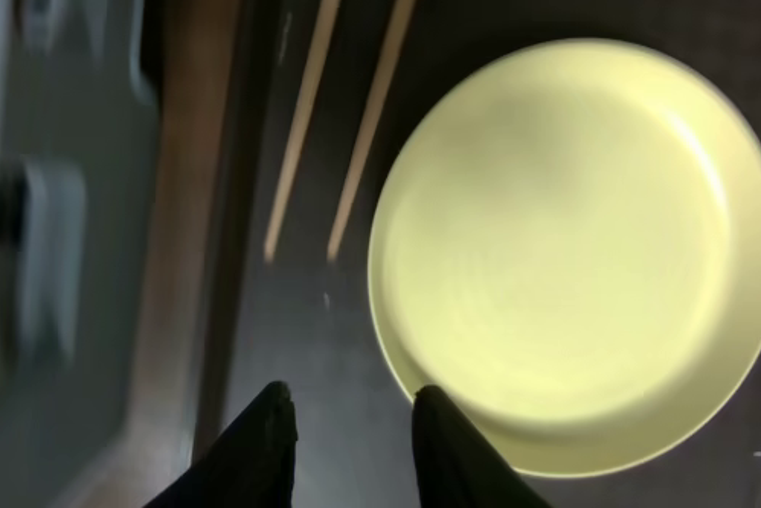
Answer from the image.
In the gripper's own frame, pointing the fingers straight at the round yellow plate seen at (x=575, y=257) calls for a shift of 0.102 meters to the right and 0.037 meters down.
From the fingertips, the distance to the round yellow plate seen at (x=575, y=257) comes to 0.168 meters.
